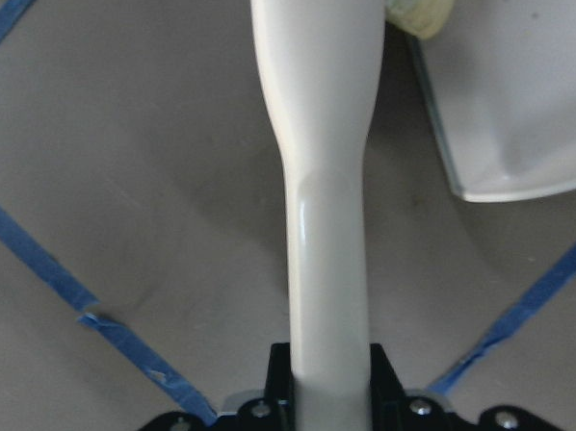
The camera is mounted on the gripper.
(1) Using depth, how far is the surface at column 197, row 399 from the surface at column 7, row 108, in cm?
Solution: About 14.9 cm
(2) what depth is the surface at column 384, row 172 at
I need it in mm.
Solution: About 190 mm
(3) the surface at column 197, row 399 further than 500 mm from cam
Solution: Nope
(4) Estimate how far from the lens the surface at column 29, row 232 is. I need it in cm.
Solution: About 19.2 cm
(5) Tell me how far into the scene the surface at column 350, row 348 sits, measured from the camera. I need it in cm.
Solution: About 12.7 cm
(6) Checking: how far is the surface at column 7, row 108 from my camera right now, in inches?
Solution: About 7.3 in
